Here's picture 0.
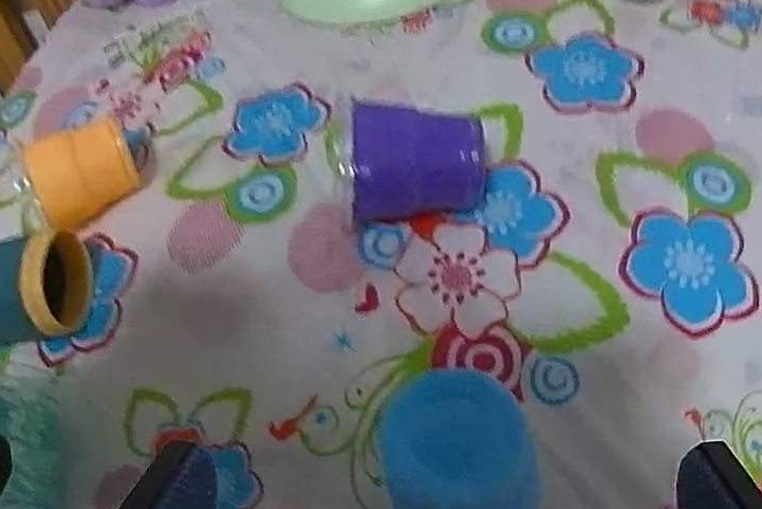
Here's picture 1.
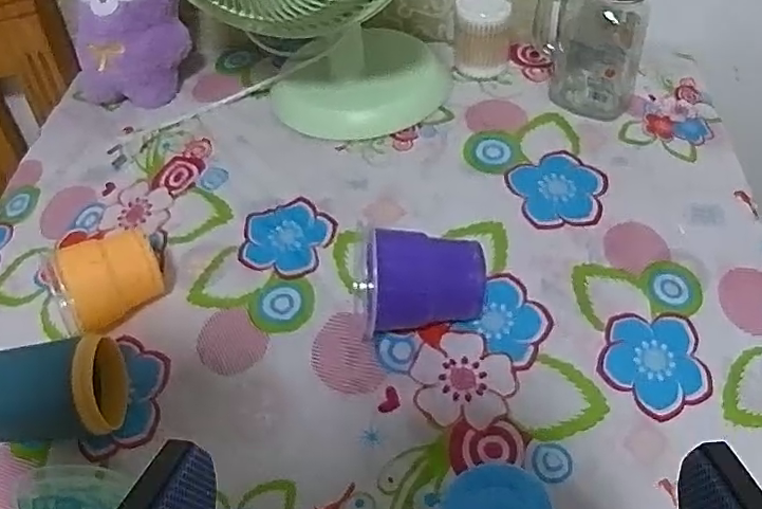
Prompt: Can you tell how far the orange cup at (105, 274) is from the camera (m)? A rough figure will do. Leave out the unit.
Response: 0.41

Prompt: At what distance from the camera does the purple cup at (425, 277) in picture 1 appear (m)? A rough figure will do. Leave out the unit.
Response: 0.40

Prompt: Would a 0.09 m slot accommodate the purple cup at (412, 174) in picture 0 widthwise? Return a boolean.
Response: True

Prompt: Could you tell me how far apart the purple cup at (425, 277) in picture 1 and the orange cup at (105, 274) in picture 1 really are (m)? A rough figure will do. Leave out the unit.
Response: 0.22

